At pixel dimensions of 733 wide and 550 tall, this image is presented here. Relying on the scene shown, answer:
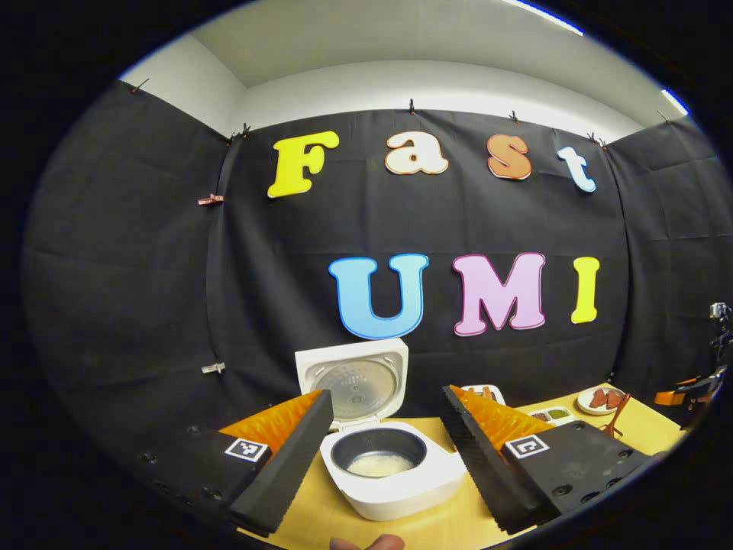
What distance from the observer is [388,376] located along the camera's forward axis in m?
0.484

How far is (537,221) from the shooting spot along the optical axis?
2.449ft

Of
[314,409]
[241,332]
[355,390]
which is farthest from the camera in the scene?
[241,332]

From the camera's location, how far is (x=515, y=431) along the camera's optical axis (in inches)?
2.74

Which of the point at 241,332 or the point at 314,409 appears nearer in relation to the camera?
the point at 314,409

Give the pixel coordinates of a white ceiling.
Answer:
(385, 38)

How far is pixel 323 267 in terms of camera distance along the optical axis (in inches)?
33.06

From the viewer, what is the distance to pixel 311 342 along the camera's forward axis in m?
0.824

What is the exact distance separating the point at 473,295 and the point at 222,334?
0.939m

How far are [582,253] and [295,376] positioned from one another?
1.284m

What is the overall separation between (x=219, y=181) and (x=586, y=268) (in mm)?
1640

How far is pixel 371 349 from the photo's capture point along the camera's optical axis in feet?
1.480

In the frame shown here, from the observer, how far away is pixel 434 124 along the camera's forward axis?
0.817m

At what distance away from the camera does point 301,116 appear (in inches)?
35.81

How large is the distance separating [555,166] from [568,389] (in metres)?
1.134

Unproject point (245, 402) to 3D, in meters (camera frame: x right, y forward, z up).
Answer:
(-0.509, 0.792, -0.588)

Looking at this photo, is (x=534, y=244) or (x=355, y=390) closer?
(x=355, y=390)

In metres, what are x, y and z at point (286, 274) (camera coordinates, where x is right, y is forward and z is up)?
(-0.290, 0.854, 0.002)
